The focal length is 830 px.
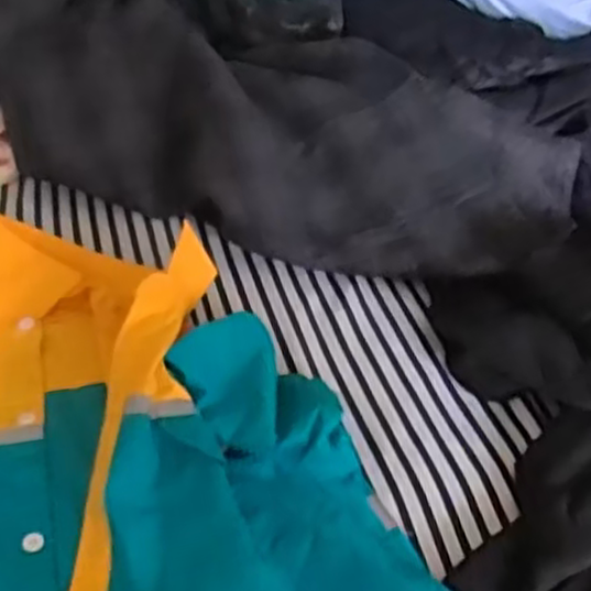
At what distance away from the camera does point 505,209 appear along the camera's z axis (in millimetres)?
882

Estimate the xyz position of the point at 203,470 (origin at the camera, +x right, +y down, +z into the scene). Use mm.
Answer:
(-69, 131, 626)

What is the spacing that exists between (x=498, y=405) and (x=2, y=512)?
0.43 m

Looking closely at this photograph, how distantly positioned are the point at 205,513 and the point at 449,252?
0.39m

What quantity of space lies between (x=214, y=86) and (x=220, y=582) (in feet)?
1.78

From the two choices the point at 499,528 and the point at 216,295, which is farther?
the point at 216,295

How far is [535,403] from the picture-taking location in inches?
29.81

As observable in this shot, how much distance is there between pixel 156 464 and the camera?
0.63 metres

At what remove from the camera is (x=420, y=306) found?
0.84 m

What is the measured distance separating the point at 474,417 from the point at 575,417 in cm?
8.7

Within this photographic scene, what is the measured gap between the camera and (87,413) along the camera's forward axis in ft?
2.34

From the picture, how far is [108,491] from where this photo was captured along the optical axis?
0.63m

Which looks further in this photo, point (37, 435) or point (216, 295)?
point (216, 295)

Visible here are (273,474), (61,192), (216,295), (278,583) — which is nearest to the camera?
(278,583)

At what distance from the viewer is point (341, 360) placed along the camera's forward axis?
0.79 meters

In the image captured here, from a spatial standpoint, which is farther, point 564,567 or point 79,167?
point 79,167

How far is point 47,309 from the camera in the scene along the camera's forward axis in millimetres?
793

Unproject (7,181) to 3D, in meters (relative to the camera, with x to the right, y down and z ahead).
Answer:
(-0.331, -0.131, 0.953)

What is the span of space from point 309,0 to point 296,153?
0.29m

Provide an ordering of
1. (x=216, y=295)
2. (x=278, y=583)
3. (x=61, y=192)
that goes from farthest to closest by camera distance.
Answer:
(x=61, y=192) → (x=216, y=295) → (x=278, y=583)

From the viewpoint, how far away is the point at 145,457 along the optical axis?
25.02 inches

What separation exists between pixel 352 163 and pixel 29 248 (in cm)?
35.7

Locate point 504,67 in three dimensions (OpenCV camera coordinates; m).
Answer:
(0.251, -0.274, 1.001)
